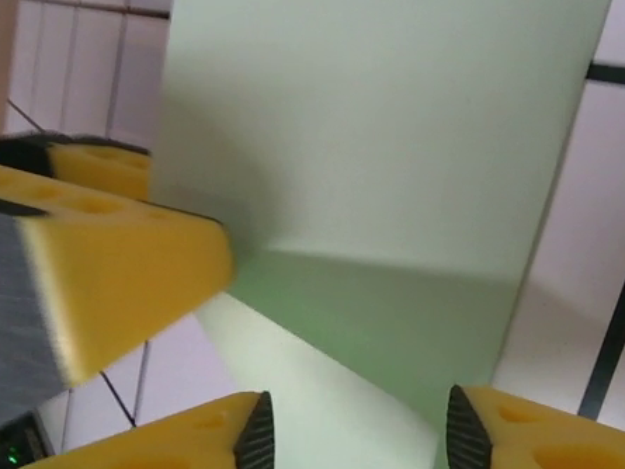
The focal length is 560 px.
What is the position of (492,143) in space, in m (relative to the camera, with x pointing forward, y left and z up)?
(0.125, -0.042, 0.021)

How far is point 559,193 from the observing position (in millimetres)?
112

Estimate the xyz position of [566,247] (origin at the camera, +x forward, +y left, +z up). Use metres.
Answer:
(0.111, -0.053, -0.003)

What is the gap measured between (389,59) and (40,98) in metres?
0.42

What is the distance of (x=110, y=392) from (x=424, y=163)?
25.7cm

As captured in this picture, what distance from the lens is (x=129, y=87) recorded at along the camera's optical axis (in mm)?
306

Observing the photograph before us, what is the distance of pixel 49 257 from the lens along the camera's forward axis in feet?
0.34

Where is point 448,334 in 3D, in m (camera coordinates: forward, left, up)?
(0.134, -0.033, -0.024)

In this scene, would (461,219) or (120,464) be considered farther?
(461,219)

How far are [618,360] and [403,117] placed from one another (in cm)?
7.0

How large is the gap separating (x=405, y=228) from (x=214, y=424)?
0.238 feet

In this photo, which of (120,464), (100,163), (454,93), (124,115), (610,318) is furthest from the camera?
(124,115)

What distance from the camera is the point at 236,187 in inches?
5.55

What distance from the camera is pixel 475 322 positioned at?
12.9 centimetres

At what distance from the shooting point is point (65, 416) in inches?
15.25

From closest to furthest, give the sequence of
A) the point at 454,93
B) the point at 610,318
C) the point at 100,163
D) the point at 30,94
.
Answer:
1. the point at 610,318
2. the point at 454,93
3. the point at 100,163
4. the point at 30,94

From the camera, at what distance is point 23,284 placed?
0.11m

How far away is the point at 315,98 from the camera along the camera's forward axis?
0.13 meters

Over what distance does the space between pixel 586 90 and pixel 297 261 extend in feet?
0.25

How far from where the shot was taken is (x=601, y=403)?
0.347 feet

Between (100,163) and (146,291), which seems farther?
(100,163)

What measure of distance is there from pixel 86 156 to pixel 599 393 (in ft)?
0.47

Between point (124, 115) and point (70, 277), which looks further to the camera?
point (124, 115)
